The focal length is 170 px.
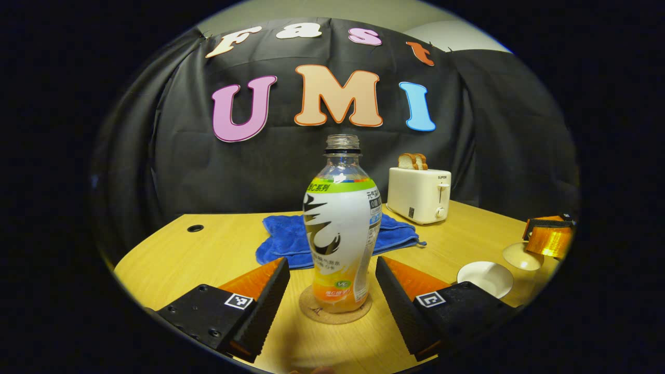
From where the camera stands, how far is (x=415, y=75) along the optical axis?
0.588m

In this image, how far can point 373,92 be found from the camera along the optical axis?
22.98 inches

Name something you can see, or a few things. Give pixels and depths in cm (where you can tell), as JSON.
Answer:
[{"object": "blue towel", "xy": [283, 241], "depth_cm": 28.8}, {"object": "lid", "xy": [522, 255]}, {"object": "bottle", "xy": [340, 229], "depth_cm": 10.0}, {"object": "table", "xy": [171, 259]}, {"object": "coaster", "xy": [335, 309], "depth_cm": 12.8}, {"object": "cup", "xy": [486, 278]}]

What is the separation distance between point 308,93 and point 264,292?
2.201 feet

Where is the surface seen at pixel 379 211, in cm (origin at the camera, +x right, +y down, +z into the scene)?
(3.3, 1.7, 11.1)

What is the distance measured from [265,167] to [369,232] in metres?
0.562

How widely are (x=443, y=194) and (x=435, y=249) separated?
0.622 feet

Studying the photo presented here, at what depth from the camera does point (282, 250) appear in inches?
10.38

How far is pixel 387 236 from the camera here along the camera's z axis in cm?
30.7

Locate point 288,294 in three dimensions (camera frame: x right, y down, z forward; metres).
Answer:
(-0.058, 0.159, 0.176)

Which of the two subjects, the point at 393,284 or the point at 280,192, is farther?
the point at 280,192

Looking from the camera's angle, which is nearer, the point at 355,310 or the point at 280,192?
the point at 355,310

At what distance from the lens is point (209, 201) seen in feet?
1.719

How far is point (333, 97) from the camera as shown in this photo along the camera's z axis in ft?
1.830

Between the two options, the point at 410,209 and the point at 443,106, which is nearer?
the point at 410,209

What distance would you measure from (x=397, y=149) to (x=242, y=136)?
0.629 meters

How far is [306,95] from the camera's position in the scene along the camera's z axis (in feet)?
1.750

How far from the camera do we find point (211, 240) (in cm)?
30.6
